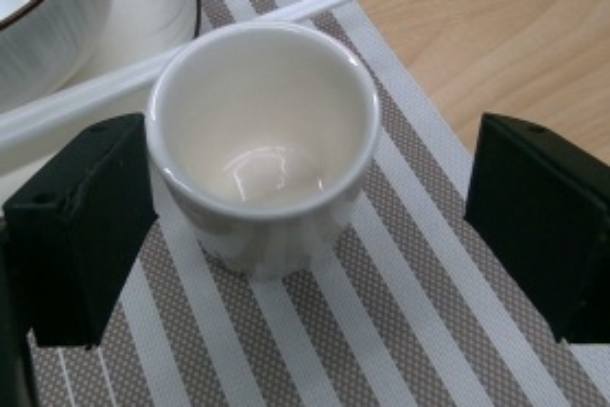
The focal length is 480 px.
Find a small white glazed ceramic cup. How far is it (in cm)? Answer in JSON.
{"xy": [263, 119], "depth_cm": 17.7}
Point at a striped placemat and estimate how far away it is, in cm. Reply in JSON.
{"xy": [396, 335], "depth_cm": 16.7}
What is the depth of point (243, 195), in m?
0.19
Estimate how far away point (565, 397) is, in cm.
15.7
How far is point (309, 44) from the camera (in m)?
0.14
